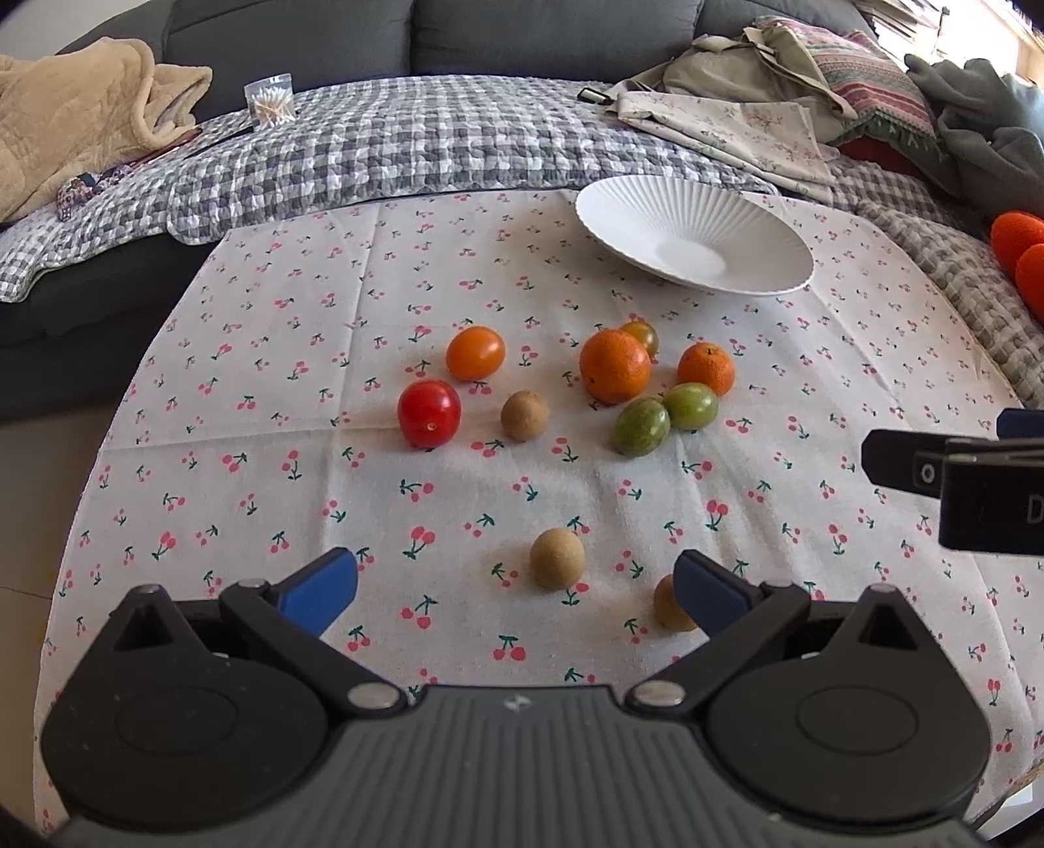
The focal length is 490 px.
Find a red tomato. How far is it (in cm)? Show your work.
Location: (429, 404)
Opposite edges: (429, 379), (429, 447)
Apparent size = 447 - 379 = 68 px
Physical size ≈ 3.6 cm
Depth = focal length · physical size / apparent size = 490 · 3.6 / 68 = 25.9 cm
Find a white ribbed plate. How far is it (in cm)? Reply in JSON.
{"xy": [693, 233], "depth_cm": 41.7}
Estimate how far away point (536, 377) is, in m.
0.304
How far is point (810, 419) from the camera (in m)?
0.281
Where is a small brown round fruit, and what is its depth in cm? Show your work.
Location: (523, 416)
Opposite edges: (506, 434), (542, 398)
Apparent size = √((542 - 506)² + (434 - 398)²) = 51 px
Physical size ≈ 2.8 cm
Depth = focal length · physical size / apparent size = 490 · 2.8 / 51 = 26.9 cm
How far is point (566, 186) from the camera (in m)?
0.475
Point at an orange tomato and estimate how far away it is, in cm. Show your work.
Location: (476, 348)
Opposite edges: (453, 376), (496, 332)
Apparent size = √((496 - 453)² + (376 - 332)²) = 62 px
Physical size ≈ 3.8 cm
Depth = focal length · physical size / apparent size = 490 · 3.8 / 62 = 30.0 cm
